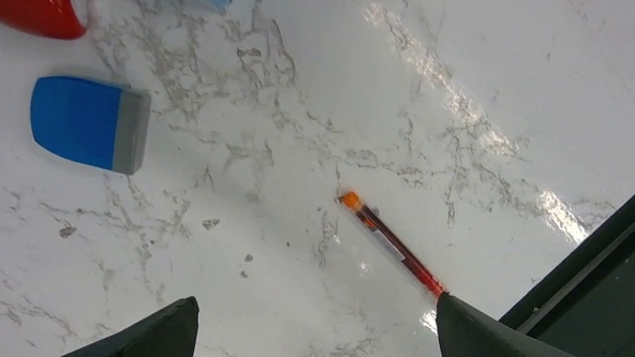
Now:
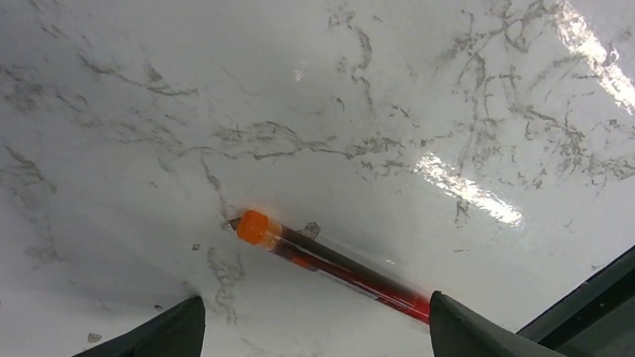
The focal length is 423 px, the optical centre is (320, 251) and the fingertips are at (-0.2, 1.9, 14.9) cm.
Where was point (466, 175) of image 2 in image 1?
[452, 196]
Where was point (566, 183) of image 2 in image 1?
[505, 212]
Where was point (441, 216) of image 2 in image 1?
[440, 218]
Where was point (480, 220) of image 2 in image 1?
[460, 226]
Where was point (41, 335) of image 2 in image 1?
[225, 248]
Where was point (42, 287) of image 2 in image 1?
[241, 217]
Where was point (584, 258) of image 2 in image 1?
[524, 271]
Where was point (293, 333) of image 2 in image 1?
[352, 287]
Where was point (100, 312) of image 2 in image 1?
[260, 240]
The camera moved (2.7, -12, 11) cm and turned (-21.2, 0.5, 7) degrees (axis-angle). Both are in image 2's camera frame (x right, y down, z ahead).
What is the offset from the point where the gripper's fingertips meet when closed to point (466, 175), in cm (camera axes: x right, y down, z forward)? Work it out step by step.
Match in image 1: (452, 196)
Lens distortion: small
With the camera's turn undone = (452, 196) rotated by (21.2, -0.5, -7) degrees = (447, 2)
Shift in y = 2 - 175 = -173 px
Pixels from centre = 2 - 251 = -249 px
Depth = (focal length * move down - pixels from centre * move ahead) / shift = (423 * (-12) - (-249) * 11) / (-173) = (-5076 - (-2739)) / (-173) = -2337 / (-173) = 13.5 cm
Right of the camera = (x - centre x) * depth / focal length = (466 - 320) * 13.5 / 423 = 4.7 cm
Down from the camera = (y - centre y) * depth / focal length = (175 - 251) * 13.5 / 423 = -2.4 cm
From the fingertips = (right, down, depth) - fingertips = (4.7, -2.4, 13.5) - (-0.2, 1.9, 14.9) = (4.9, -4.3, -1.4) cm
Would closing now pinch that exact spot? no
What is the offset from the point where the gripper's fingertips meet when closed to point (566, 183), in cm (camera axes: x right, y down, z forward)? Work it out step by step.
Match in image 1: (505, 212)
Lens distortion: small
With the camera's turn undone = (505, 212) rotated by (21.2, -0.5, -7) degrees = (506, 15)
Shift in y = 15 - 183 = -168 px
Pixels from centre = 15 - 251 = -236 px
Depth = (focal length * move down - pixels from centre * move ahead) / shift = (423 * (-12) - (-236) * 11) / (-168) = (-5076 - (-2596)) / (-168) = -2480 / (-168) = 14.8 cm
Right of the camera = (x - centre x) * depth / focal length = (566 - 320) * 14.8 / 423 = 8.6 cm
Down from the camera = (y - centre y) * depth / focal length = (183 - 251) * 14.8 / 423 = -2.4 cm
From the fingertips = (right, down, depth) - fingertips = (8.6, -2.4, 14.8) - (-0.2, 1.9, 14.9) = (8.8, -4.3, -0.1) cm
Would closing now pinch that exact spot? no
